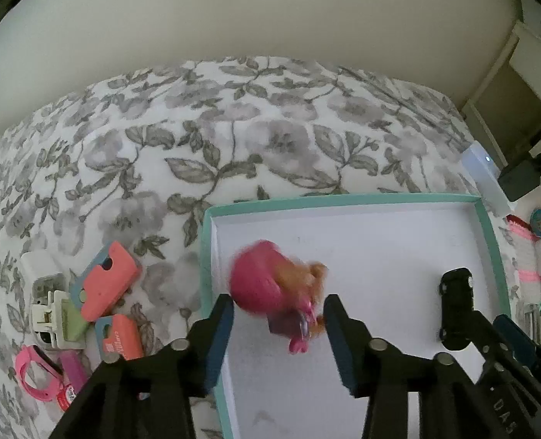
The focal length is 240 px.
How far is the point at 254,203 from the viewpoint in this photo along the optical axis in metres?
0.17

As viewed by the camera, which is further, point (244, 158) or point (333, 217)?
point (244, 158)

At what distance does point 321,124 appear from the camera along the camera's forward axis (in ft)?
0.82

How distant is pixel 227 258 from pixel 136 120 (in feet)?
0.72

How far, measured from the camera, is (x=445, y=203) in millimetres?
199

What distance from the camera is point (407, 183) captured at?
8.86 inches

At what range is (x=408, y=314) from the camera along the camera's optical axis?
16.5cm

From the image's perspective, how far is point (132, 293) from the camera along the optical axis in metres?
0.17

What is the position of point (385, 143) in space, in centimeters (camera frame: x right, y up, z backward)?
(12.8, 8.8, -23.6)

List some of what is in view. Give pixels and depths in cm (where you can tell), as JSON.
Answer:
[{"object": "pink band", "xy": [34, 372]}, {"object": "black toy car", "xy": [456, 303], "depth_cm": 15.2}, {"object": "white plug", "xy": [51, 306]}]

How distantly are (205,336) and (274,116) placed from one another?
0.773ft

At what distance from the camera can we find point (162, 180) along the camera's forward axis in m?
0.21

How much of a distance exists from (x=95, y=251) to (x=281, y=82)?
298mm

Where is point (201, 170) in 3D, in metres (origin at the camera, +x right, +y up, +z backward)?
(-0.066, 0.047, -0.216)

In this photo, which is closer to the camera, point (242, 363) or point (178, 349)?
point (178, 349)

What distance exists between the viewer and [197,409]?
131 millimetres

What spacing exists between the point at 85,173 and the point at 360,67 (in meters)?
0.46

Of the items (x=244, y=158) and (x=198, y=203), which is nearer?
(x=198, y=203)
